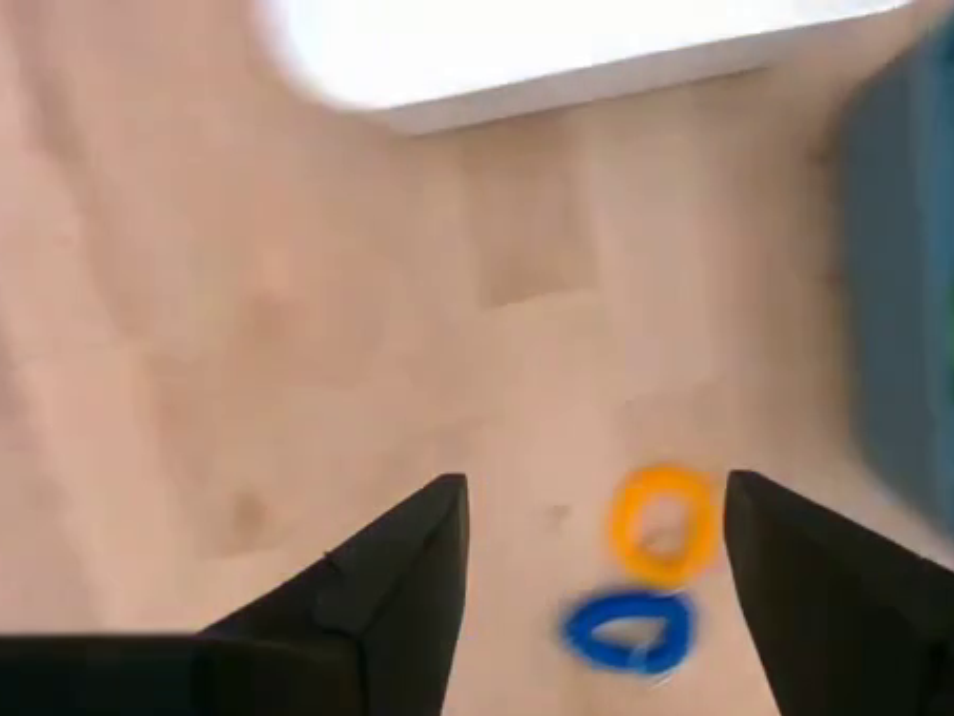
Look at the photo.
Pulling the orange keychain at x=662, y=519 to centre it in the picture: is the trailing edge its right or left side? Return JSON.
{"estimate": "right"}

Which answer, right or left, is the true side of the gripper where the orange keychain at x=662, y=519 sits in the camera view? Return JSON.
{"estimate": "right"}

